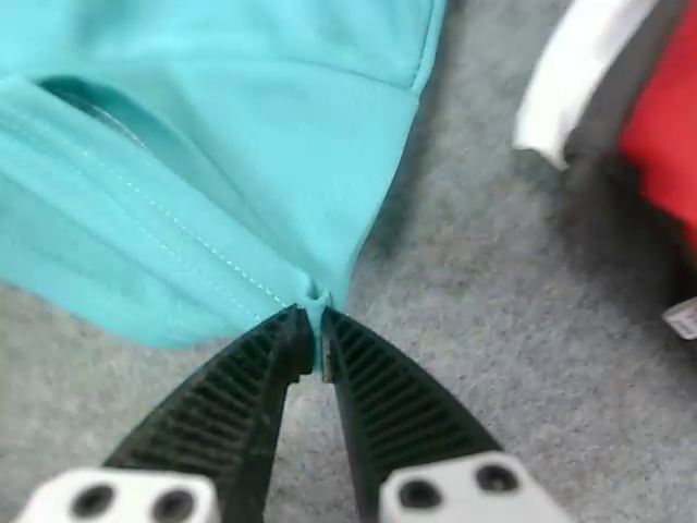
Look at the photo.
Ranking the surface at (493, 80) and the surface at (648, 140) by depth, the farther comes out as the surface at (493, 80).
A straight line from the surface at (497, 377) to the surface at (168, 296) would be 0.128 m long.
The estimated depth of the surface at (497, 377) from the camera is 0.196 m.
